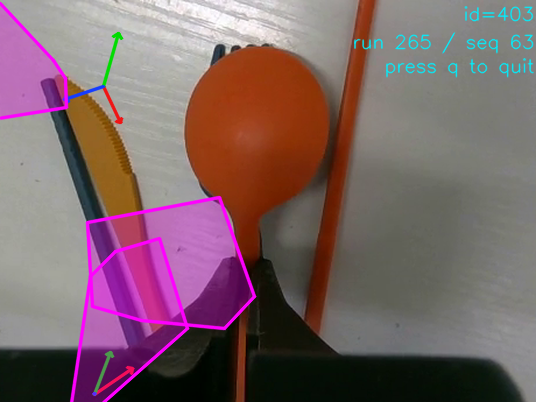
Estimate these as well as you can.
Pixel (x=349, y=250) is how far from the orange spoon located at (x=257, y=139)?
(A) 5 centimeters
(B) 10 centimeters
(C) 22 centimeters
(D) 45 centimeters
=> A
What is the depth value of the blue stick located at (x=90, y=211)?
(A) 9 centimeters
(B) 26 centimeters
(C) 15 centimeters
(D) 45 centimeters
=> C
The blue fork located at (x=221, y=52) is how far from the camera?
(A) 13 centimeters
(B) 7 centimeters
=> A
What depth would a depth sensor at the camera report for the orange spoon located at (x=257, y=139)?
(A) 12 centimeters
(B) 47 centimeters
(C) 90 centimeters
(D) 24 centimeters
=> A
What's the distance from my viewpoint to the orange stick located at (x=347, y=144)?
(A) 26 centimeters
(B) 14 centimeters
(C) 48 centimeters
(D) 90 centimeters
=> B
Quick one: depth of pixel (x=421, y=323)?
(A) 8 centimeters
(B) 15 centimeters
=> B
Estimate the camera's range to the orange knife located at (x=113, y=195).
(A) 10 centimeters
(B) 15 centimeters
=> B
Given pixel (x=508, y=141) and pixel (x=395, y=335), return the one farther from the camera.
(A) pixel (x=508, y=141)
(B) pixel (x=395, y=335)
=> B
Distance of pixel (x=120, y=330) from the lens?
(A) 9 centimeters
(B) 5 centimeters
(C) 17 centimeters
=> C
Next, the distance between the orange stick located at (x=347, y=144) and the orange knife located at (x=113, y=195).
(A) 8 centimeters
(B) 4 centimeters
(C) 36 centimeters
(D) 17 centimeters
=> A
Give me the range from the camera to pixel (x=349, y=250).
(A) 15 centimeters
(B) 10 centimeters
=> A
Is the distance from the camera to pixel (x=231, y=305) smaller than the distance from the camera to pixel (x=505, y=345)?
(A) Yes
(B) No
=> A
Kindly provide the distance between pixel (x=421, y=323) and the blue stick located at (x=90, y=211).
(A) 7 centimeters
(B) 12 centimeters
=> B
